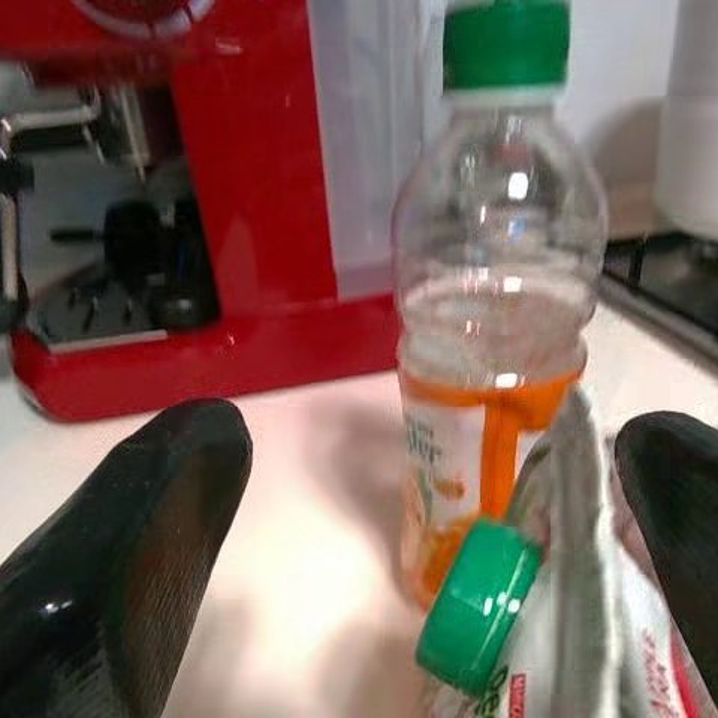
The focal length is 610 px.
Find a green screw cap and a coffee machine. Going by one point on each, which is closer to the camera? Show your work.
Green screw cap: pixel (488, 584), depth ≈ 10.1 cm
Coffee machine: pixel (244, 287), depth ≈ 32.4 cm
Comparison: 10.1 < 32.4
Closer to the camera: green screw cap
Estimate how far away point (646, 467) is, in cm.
9.2
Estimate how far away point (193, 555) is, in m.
0.079
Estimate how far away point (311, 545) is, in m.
0.240
